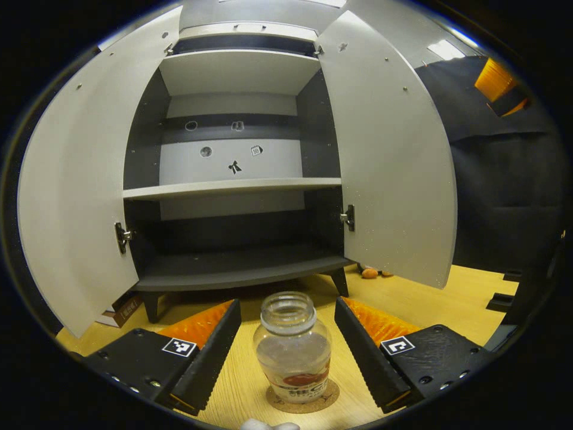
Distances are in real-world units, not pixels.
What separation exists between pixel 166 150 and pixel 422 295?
0.872 meters

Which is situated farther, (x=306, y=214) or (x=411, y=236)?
(x=306, y=214)

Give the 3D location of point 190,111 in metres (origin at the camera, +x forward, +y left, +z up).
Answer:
(0.507, 0.331, 0.401)

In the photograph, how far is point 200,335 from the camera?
8.8cm

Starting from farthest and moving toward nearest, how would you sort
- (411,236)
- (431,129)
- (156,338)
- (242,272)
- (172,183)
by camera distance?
(172,183) → (242,272) → (411,236) → (431,129) → (156,338)

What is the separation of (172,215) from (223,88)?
51.7 centimetres

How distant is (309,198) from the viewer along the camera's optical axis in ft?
1.912

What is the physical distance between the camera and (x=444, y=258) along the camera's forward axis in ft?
0.612

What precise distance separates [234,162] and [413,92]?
537mm

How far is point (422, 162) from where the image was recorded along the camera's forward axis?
217 millimetres

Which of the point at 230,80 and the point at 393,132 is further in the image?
the point at 230,80

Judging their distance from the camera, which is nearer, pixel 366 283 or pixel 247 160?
pixel 366 283

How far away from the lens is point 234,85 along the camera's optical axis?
0.499 metres

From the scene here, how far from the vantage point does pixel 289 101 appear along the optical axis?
0.619 m

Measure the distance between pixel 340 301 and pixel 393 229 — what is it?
0.664 feet

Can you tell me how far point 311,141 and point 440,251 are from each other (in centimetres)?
48.9

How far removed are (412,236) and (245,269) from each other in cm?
33.2

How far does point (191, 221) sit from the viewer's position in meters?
0.546

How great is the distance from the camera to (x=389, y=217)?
0.947ft

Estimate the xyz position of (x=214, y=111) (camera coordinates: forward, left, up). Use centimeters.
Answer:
(53.7, 24.7, 40.1)

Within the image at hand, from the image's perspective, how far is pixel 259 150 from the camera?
0.606 meters

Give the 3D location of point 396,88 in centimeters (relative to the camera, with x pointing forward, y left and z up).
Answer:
(21.7, -18.4, 24.9)

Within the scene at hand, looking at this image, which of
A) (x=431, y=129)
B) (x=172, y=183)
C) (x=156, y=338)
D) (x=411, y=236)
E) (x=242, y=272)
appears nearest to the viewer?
(x=156, y=338)
